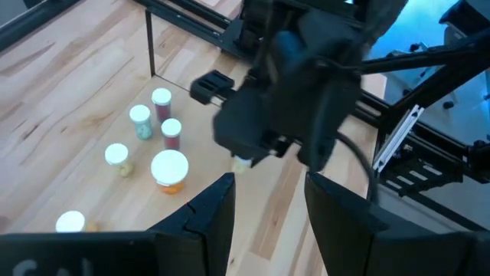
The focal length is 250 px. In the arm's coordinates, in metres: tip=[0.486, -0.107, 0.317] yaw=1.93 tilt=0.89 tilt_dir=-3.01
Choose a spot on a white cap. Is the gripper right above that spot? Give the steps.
White cap: at (169, 163)
Spot straight below the gripper: (197, 251)
Error right in the picture ≈ -0.055 m
Error up in the picture ≈ 0.091 m
Picture right, in the arm's axes = (cos(yaw), sin(yaw)) = (cos(1.93), sin(1.93)) = (-0.352, 0.936)
Picture up, in the arm's axes = (-sin(yaw), cos(yaw)) = (-0.936, -0.352)
Move = error right × picture right + error up × picture up = -0.055 × (-0.352, 0.936) + 0.091 × (-0.936, -0.352) = (-0.066, -0.084) m
New position = tip + move = (0.486, -0.107) + (-0.066, -0.084) = (0.420, -0.191) m
Distance to move = √((-0.066)² + (-0.084)²) = 0.107 m
Lined up (within 0.02 m)? 0.107 ≥ 0.02, so no
